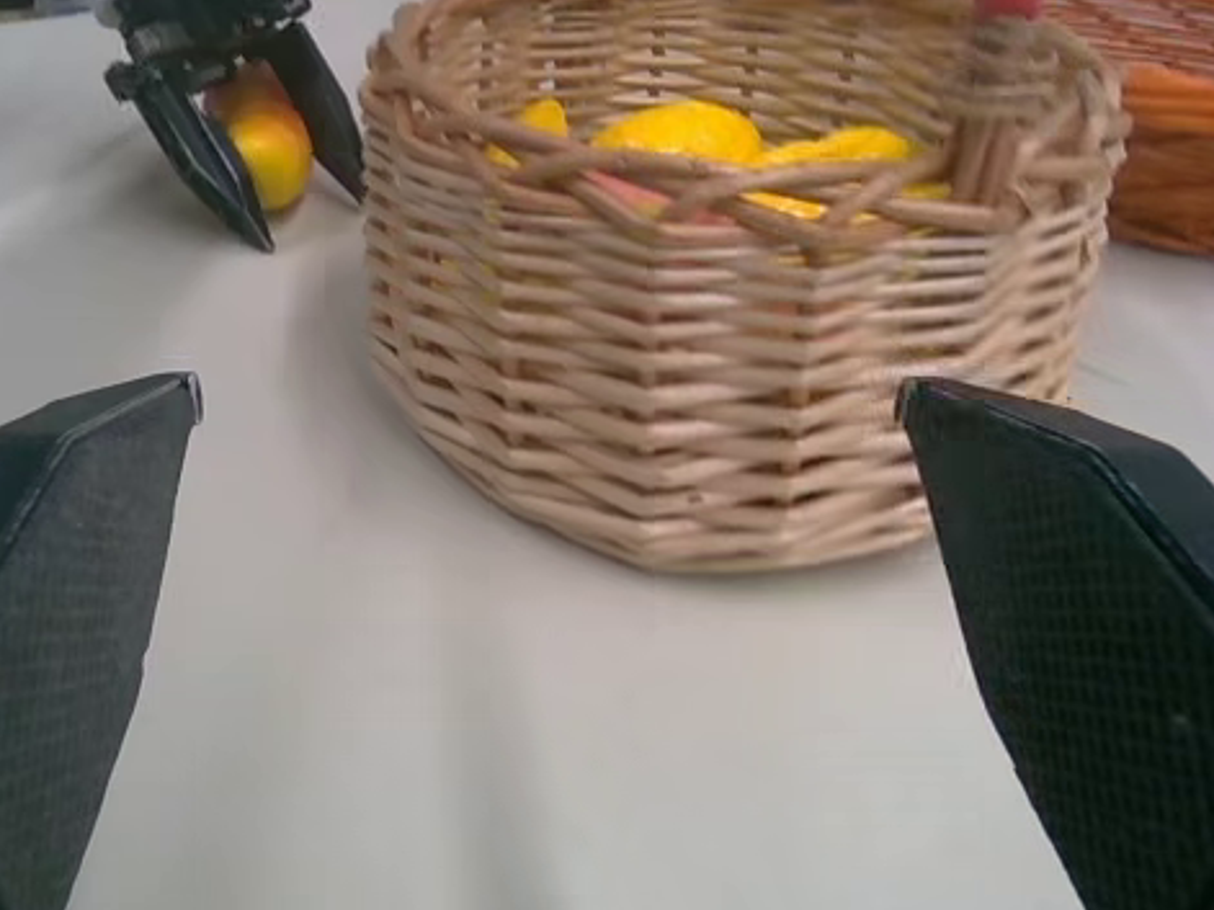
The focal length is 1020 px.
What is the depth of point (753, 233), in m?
0.192
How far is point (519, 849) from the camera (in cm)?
17.6
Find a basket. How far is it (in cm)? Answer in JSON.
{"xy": [663, 385], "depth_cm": 21.0}
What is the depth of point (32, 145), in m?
0.464
